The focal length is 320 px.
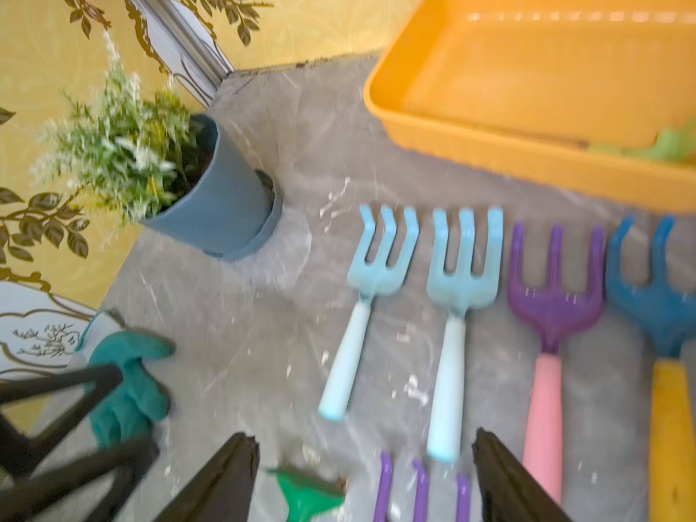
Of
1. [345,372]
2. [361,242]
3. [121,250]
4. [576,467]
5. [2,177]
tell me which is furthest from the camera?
[121,250]

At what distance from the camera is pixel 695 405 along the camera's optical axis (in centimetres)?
20.7

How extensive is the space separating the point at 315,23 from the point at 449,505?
63.6cm

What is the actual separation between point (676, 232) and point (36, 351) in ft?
2.60

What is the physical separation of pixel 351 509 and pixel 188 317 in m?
0.29

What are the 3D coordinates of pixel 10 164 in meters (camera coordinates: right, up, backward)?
(-0.468, 0.125, -0.458)

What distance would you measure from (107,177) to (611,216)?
0.45 metres

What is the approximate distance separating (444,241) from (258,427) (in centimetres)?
25.5

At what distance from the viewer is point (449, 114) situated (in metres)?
0.38

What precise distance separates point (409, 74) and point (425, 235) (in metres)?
0.20

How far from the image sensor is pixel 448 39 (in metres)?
0.42

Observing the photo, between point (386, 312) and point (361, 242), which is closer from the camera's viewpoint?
point (386, 312)

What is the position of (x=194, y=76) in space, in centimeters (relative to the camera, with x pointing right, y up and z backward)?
(-30.3, 34.0, -64.6)

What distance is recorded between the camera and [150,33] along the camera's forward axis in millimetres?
579

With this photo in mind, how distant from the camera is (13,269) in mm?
467

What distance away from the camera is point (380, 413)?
11.11 inches

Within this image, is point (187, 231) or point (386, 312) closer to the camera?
point (386, 312)

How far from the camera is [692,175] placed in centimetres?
20.6

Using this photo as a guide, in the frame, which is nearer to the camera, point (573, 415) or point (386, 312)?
point (573, 415)

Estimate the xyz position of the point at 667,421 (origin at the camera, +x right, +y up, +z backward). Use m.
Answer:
(0.201, -0.094, -0.194)

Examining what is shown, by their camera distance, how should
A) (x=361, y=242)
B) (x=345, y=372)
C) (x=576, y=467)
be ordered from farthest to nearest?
(x=361, y=242) > (x=345, y=372) > (x=576, y=467)

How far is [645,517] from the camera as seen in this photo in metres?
0.20

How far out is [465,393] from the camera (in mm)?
262
